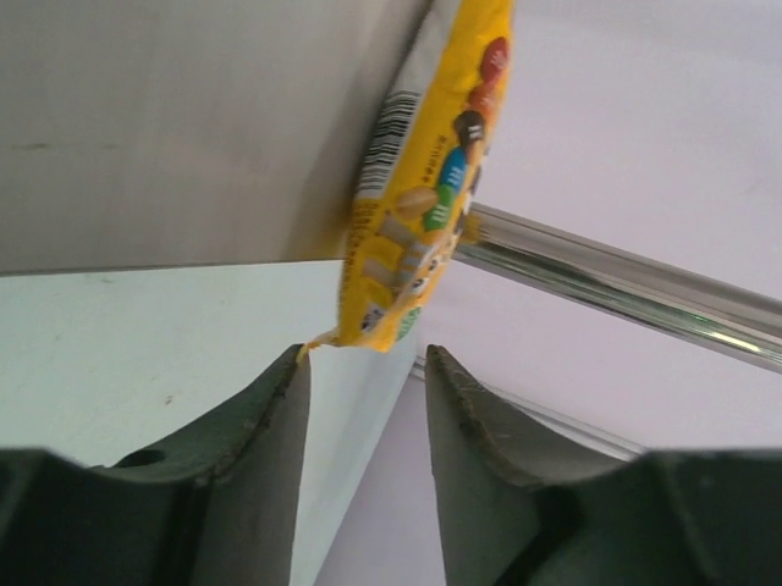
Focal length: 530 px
How much lateral travel brings the tool tip in line with the yellow candy bag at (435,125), in centimeters? Digits only. Use signs: + is right.
+1.9
What is the forward (approach-axis) distance from the jaw tips to the yellow candy bag, in centimeters? Digits only.
4.2
